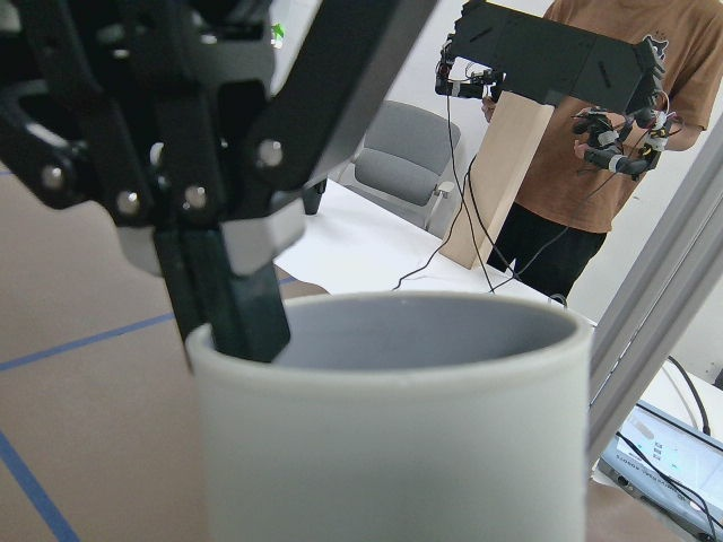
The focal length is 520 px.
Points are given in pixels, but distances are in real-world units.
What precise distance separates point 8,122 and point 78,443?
0.346 meters

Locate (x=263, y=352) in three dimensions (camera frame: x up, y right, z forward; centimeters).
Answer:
(-2.2, -2.6, 13.9)

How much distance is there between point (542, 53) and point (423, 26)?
1.072m

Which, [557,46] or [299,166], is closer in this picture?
[299,166]

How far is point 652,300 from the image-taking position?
0.447 m

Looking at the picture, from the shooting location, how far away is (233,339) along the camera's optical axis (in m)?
0.133

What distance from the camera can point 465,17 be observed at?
112.6cm

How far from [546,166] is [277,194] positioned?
4.771 ft

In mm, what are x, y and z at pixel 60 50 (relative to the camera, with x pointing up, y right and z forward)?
(49, -67, 116)

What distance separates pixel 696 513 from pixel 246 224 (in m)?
0.762

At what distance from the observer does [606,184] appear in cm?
141.7

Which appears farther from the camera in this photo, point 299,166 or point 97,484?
point 97,484

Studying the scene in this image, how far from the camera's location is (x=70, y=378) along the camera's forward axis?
456 millimetres

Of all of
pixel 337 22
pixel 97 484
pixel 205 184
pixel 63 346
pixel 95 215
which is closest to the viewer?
pixel 337 22

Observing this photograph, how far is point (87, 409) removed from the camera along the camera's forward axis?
0.432 m

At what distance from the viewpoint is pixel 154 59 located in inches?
4.32

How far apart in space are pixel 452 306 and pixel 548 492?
59 millimetres

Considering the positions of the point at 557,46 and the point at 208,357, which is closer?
the point at 208,357

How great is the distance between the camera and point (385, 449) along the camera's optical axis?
0.340 feet

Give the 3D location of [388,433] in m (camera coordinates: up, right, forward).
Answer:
(-0.032, 0.005, 0.103)

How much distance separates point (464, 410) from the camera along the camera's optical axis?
10.4cm

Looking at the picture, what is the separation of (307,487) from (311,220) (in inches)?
44.16

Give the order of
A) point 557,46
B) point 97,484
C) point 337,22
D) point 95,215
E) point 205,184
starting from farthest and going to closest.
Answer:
point 557,46 → point 95,215 → point 97,484 → point 205,184 → point 337,22
